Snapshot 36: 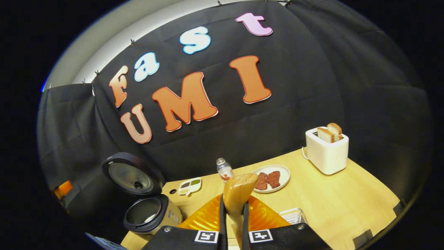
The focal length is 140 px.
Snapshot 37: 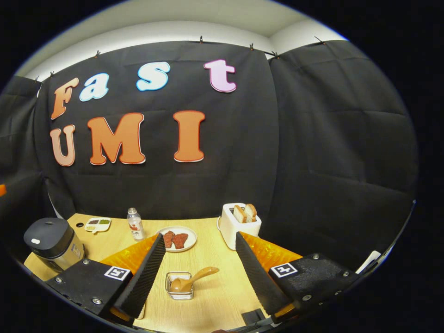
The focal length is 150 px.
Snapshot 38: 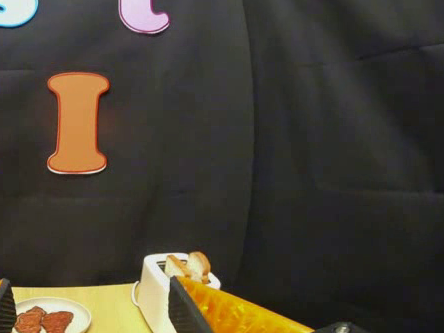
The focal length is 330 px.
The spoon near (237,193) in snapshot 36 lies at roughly 9.6 centimeters from the camera.
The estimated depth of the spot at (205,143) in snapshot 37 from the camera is 78.5 centimeters.
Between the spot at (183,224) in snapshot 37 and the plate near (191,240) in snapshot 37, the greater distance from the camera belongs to the spot at (183,224) in snapshot 37.
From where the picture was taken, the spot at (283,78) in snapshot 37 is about 75.3 centimeters away.
